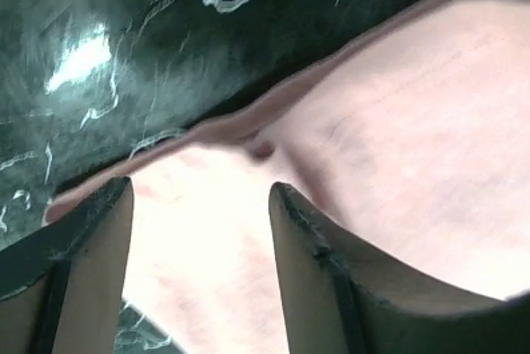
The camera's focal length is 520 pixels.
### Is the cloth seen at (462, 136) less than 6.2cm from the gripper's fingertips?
No.

